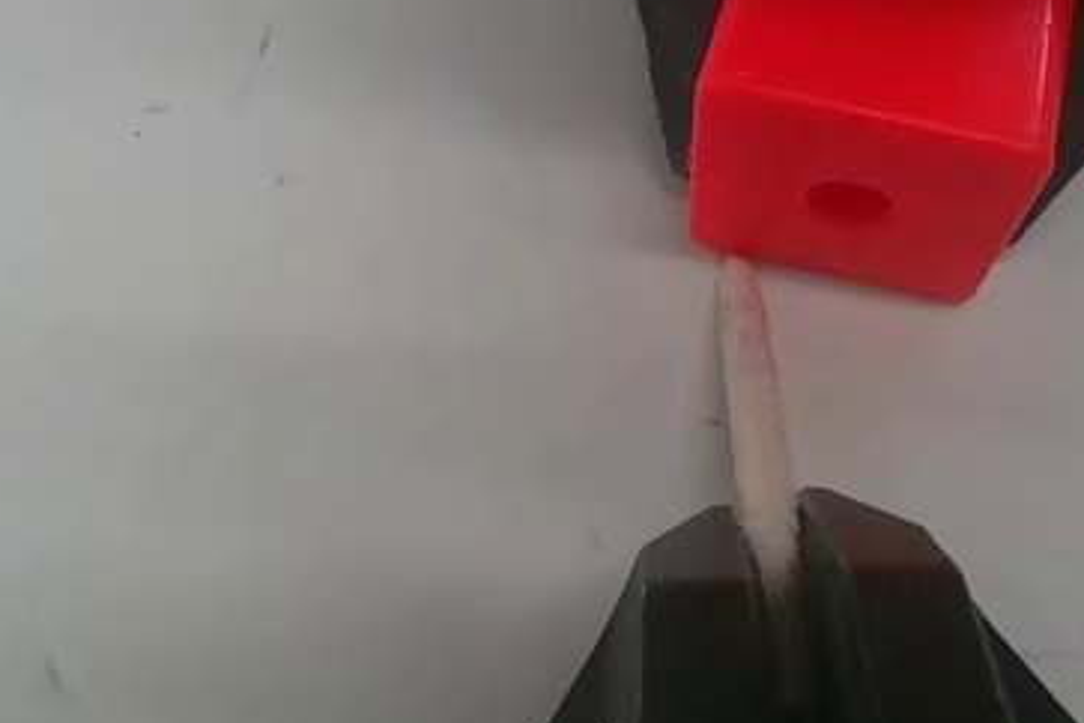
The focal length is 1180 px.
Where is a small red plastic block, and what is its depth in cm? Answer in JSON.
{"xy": [882, 85], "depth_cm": 9.1}
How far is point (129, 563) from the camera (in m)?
0.11
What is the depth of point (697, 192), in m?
0.11
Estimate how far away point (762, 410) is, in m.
0.11
